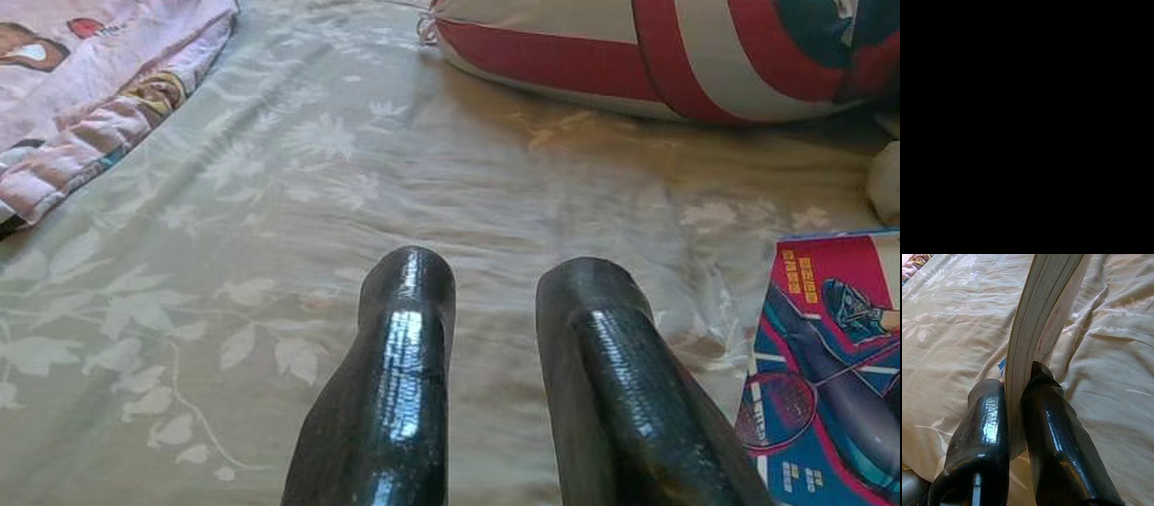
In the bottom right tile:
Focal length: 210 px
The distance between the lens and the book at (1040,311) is 64 millimeters.
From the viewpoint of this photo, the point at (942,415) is 311 millimeters away.
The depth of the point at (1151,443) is 230 millimeters.
